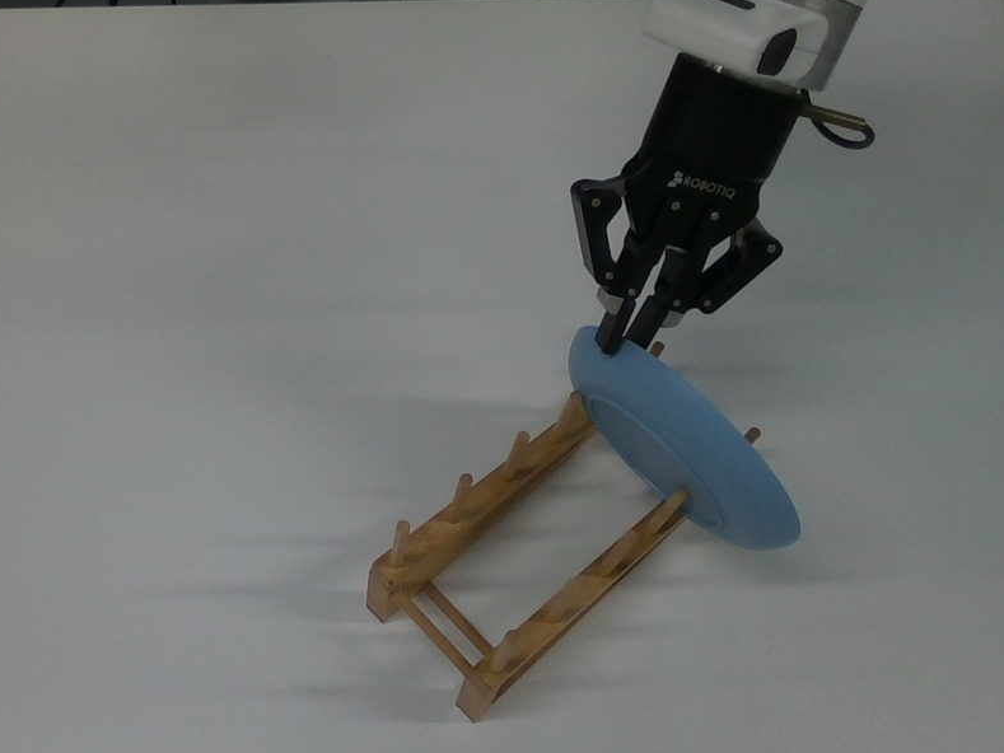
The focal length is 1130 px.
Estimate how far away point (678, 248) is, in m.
0.68
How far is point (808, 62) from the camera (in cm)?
58.9
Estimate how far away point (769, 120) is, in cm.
61.3
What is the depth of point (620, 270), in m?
0.68
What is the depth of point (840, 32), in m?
0.59
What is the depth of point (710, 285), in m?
0.68
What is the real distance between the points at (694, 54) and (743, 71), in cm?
3.6
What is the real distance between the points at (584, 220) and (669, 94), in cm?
8.5
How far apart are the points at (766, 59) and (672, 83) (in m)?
0.08
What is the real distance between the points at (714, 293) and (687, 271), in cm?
2.7
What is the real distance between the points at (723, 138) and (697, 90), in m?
0.03
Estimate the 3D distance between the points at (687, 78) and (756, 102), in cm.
4.0
